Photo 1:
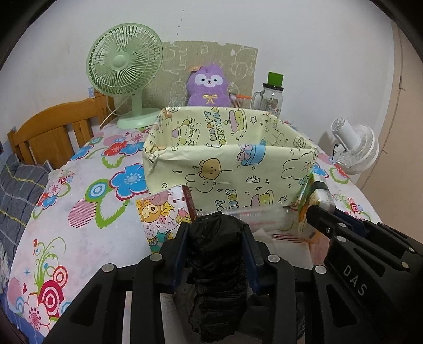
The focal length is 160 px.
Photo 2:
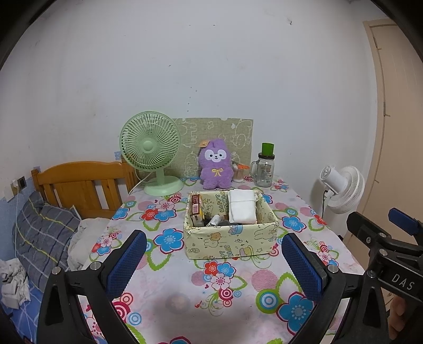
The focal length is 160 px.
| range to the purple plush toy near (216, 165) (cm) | 65.6 |
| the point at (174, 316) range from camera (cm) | 21.2 |
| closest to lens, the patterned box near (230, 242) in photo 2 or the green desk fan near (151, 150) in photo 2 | patterned box |
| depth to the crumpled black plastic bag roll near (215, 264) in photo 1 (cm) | 9.7 |
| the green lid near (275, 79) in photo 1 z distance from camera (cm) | 41.8 |
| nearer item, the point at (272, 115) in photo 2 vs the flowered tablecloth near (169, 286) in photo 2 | flowered tablecloth near (169, 286) in photo 2 |
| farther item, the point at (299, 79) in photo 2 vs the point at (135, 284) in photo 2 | point at (299, 79) in photo 2 |
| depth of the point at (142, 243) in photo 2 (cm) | 10.2 |
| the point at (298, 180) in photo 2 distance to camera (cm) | 85.7 |
